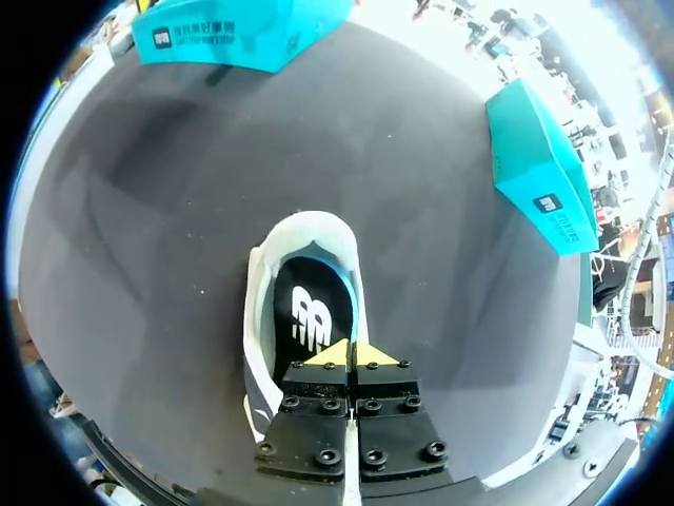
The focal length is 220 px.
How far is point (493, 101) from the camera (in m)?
0.355
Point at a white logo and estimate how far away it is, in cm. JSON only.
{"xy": [312, 315], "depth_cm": 13.0}
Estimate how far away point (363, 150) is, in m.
0.252
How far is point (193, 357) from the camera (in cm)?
16.7
